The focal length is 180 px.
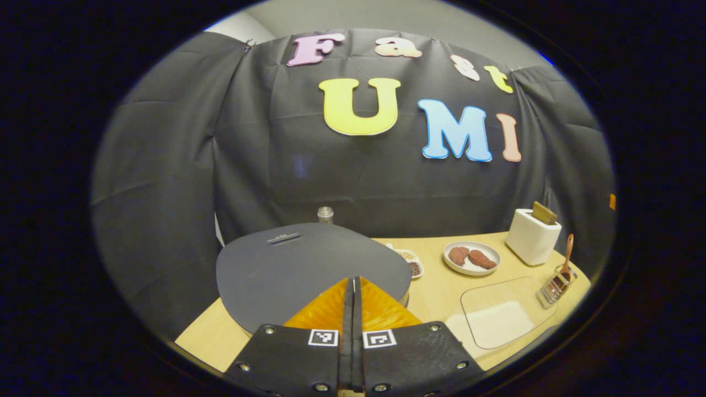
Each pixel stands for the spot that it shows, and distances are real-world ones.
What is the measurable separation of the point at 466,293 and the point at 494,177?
665 millimetres

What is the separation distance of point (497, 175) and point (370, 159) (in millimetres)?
648

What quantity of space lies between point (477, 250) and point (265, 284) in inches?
24.70

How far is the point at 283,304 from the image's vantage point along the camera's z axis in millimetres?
119

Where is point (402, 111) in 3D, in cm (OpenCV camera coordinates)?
(20.9, -42.6, 63.1)

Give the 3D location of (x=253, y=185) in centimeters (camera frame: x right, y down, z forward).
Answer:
(-44.4, -7.8, 70.3)

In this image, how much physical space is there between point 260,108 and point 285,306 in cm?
86.4

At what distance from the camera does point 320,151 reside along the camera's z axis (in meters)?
0.672

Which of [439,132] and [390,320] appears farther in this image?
[439,132]

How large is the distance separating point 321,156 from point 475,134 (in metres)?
0.716

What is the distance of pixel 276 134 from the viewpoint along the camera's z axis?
65.5 cm

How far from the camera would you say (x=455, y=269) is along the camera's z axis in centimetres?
40.4

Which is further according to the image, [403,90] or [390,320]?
[403,90]

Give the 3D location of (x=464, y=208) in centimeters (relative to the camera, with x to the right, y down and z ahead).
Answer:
(51.3, 3.8, 69.4)

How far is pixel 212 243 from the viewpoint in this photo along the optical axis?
24.01 inches

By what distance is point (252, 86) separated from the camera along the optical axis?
604mm

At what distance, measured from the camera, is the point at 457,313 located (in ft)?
0.825

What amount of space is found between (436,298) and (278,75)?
1.150m

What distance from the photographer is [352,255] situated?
0.202m

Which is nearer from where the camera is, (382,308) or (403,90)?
(382,308)

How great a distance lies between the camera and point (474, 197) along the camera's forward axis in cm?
68.0

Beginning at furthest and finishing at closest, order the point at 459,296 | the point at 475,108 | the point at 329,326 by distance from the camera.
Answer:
the point at 475,108 > the point at 459,296 > the point at 329,326

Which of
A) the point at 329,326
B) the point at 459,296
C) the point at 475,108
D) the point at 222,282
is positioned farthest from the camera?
the point at 475,108
